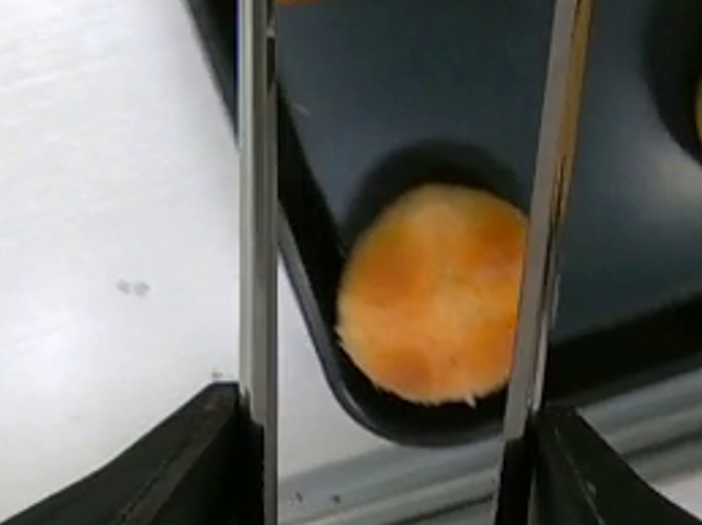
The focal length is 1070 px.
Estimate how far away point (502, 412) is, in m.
0.35
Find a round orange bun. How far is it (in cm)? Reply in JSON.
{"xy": [433, 273], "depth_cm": 30.9}
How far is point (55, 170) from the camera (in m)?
0.32
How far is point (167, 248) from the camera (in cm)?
33.4
